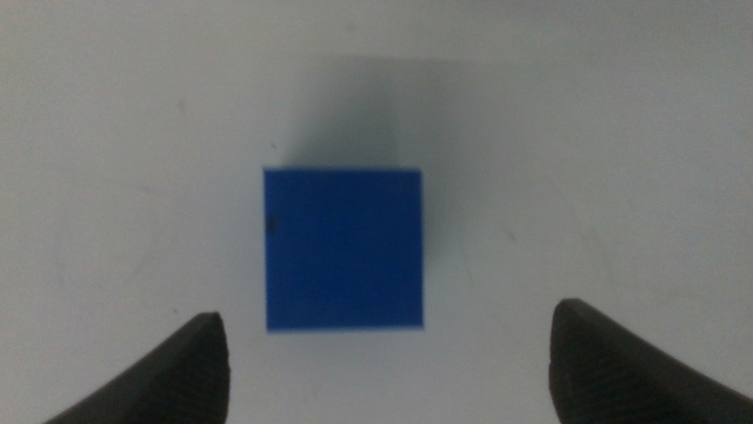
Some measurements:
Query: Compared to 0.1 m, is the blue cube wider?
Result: no
